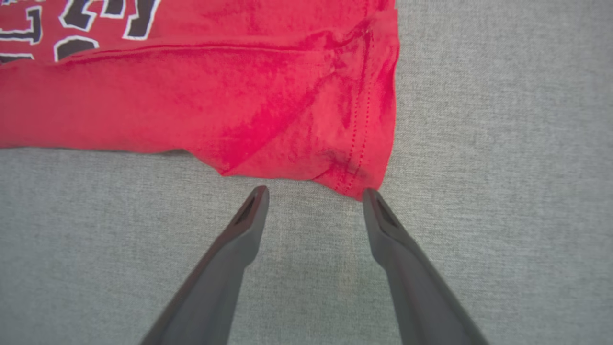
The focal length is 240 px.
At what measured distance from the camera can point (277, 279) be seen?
0.411 ft

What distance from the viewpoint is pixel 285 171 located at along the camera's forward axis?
12.4 cm

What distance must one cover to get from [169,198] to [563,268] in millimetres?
211

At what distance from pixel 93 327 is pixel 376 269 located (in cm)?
16.7

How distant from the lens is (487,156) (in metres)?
0.118

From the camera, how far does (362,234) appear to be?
122 mm

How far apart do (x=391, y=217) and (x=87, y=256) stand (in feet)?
0.556

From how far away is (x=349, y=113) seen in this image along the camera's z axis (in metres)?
0.117

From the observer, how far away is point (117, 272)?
0.131m

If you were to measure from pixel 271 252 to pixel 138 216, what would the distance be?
8.0cm

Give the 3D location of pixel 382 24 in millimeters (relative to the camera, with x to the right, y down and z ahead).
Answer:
(39, -75, 119)

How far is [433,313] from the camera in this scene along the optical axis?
0.187ft

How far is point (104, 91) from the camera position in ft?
0.445

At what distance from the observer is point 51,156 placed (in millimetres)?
142

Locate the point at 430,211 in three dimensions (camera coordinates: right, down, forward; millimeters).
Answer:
(63, 21, 119)

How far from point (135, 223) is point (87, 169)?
46mm

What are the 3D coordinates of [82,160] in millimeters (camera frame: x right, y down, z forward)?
(-136, -6, 139)

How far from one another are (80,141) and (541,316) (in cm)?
27.2
